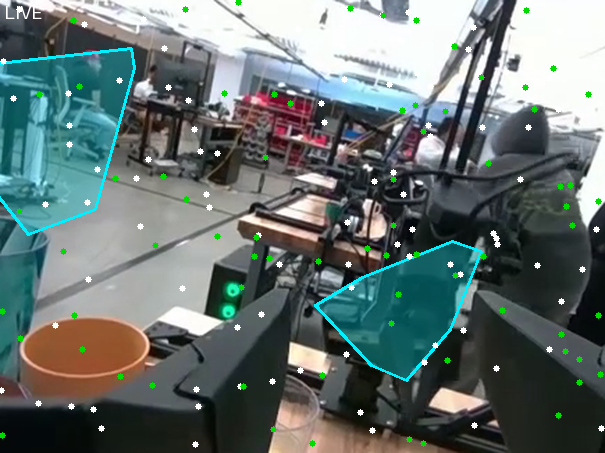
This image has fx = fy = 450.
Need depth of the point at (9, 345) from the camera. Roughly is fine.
approximately 0.3 meters
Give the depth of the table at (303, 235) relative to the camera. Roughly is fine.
approximately 1.9 meters
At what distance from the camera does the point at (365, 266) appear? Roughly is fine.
approximately 1.8 meters
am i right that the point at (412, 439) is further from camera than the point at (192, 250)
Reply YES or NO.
NO
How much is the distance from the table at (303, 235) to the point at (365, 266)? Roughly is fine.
approximately 0.3 meters
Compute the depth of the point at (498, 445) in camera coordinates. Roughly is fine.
approximately 0.7 meters
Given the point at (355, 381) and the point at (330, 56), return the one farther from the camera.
the point at (330, 56)
